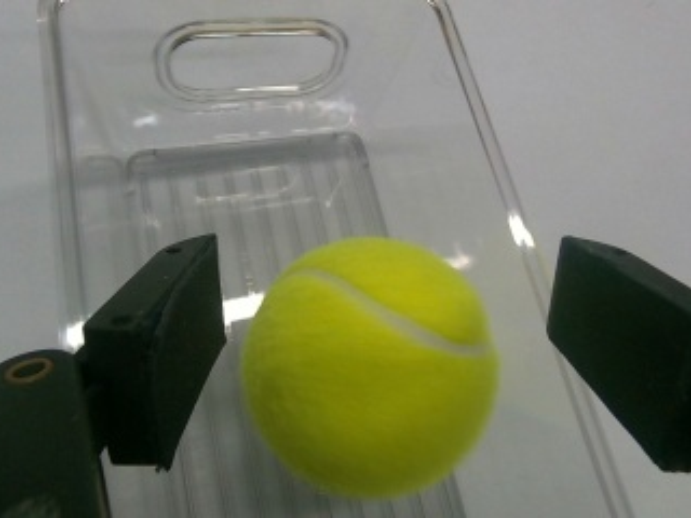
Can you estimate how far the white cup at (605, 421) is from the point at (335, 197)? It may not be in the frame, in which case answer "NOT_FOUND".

NOT_FOUND

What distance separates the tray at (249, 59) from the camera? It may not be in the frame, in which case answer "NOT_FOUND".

8.0 in

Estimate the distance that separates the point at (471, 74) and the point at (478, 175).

2.1 in

